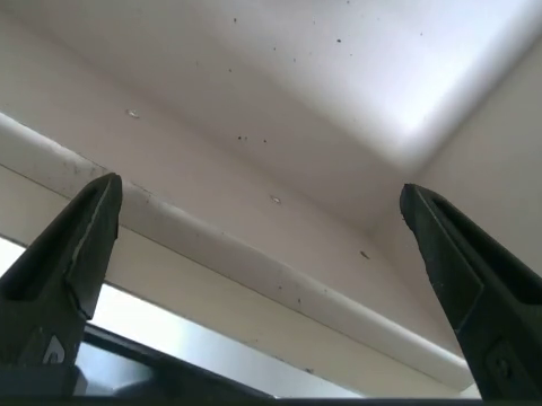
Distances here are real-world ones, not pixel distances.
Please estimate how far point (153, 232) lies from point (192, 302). 3.3 cm
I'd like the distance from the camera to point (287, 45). 25.0 cm
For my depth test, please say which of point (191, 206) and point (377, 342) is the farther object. point (377, 342)
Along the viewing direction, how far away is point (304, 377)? 14.2 cm
